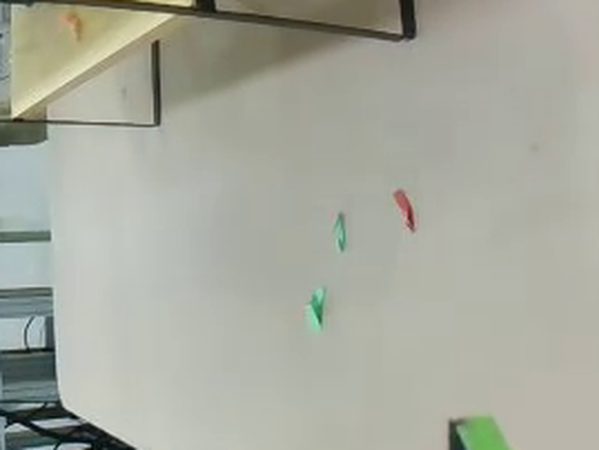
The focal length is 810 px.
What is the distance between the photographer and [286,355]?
0.650 metres

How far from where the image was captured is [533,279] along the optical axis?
1.445 feet

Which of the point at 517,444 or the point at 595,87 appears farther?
the point at 517,444

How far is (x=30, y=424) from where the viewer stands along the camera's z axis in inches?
89.64

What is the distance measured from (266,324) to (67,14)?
30.4cm

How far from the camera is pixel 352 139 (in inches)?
22.60

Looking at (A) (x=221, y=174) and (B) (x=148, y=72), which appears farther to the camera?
(B) (x=148, y=72)

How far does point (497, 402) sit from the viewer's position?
464 millimetres

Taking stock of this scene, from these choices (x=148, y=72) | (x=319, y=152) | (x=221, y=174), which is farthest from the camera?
(x=148, y=72)

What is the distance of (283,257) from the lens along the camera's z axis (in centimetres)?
65.0

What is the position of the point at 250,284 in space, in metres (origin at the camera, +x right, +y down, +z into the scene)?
(-0.042, 0.051, 0.695)

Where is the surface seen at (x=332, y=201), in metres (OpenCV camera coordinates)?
(0.025, -0.017, 0.596)

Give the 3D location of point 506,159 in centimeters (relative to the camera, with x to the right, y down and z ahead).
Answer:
(12.1, -3.8, 45.6)

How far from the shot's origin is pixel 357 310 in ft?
1.883

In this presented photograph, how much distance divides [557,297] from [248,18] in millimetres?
236

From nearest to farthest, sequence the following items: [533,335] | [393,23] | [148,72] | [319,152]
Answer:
[533,335] → [393,23] → [319,152] → [148,72]

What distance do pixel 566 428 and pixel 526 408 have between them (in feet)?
0.104

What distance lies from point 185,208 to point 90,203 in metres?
0.276

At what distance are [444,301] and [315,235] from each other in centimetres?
14.5

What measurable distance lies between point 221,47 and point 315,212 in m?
0.209

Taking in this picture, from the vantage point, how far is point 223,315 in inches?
29.01

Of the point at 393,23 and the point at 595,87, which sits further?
the point at 393,23

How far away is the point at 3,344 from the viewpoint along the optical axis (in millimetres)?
2446
